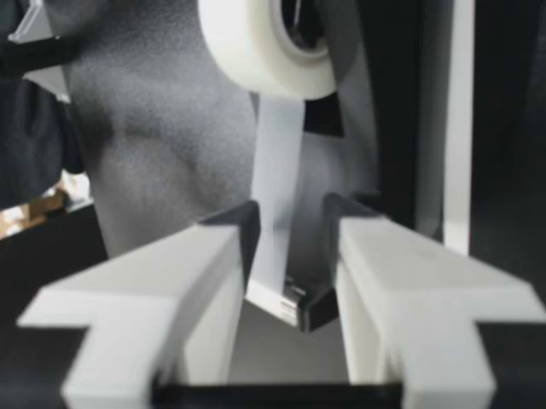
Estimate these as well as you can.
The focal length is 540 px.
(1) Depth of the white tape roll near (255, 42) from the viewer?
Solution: about 139mm
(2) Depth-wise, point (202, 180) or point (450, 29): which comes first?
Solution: point (450, 29)
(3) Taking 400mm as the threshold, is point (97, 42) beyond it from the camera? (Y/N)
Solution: N
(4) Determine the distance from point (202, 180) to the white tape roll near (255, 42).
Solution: about 163mm
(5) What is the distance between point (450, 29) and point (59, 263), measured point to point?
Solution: about 1810mm
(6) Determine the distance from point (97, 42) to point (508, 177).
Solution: about 260mm
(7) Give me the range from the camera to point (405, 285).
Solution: about 68mm
